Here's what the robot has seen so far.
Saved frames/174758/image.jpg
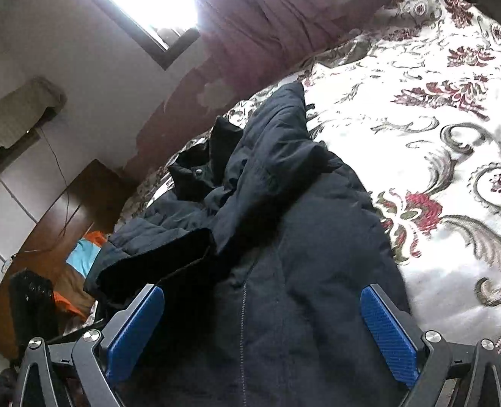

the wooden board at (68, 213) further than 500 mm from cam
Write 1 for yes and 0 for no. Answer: 1
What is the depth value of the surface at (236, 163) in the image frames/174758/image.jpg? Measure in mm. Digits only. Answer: 315
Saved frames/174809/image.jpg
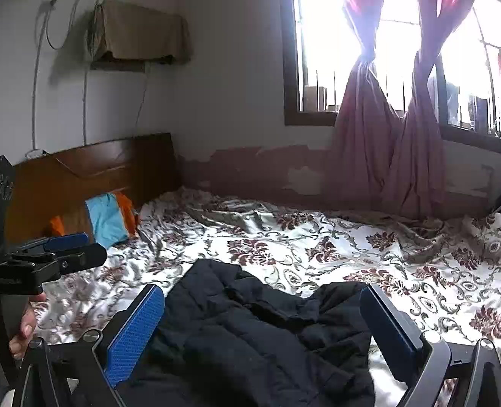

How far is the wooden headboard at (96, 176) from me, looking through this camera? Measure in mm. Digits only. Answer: 1086
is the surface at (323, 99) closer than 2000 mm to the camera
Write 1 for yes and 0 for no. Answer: 1
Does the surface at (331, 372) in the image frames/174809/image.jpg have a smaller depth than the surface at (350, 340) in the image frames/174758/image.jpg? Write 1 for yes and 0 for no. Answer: 0
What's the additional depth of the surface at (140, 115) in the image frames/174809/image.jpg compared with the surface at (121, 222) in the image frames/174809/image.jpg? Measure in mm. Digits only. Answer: 302
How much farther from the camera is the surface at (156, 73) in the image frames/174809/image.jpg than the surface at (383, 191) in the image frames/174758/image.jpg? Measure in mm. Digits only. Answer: 1259
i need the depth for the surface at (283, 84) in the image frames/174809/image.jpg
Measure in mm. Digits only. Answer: 1199
